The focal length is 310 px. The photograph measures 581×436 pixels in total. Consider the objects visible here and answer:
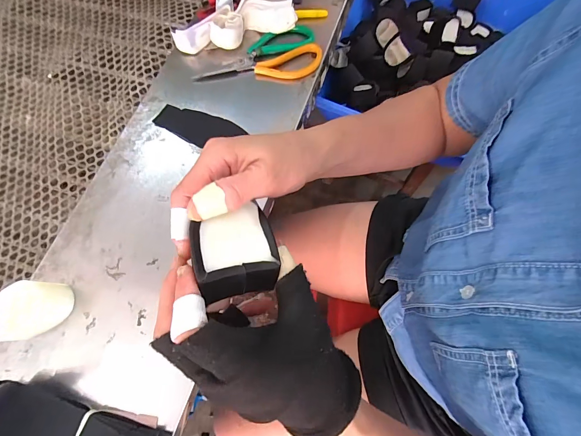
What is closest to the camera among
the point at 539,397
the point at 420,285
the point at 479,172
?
the point at 539,397

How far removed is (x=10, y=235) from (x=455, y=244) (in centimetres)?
53.7

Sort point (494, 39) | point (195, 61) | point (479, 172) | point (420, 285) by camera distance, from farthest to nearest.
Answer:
point (494, 39) > point (195, 61) > point (420, 285) > point (479, 172)

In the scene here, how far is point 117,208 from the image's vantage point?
0.388 m

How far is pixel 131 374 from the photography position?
12.73 inches

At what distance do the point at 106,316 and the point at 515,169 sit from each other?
1.351 feet

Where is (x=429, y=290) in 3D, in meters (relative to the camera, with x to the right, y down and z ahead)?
(0.122, 0.064, 0.267)

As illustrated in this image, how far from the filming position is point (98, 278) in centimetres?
35.9

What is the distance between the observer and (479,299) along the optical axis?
217 millimetres

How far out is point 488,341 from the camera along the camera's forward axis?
20.5 cm

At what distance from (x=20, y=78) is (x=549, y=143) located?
702 millimetres

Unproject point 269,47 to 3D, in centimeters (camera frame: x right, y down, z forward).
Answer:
(-3.2, -26.1, 46.7)

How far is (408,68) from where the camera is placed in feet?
2.178

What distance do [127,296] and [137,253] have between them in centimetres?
5.0

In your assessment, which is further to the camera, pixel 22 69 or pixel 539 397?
pixel 22 69

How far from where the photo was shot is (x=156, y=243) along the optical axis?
1.214 ft

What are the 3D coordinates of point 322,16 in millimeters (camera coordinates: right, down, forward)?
(51, -327, 495)

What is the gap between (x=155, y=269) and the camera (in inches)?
14.18

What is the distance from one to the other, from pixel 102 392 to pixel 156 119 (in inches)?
13.52

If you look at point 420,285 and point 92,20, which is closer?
point 420,285

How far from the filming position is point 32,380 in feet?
1.064

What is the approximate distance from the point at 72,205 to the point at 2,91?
26.2 cm

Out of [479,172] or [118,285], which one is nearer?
[479,172]
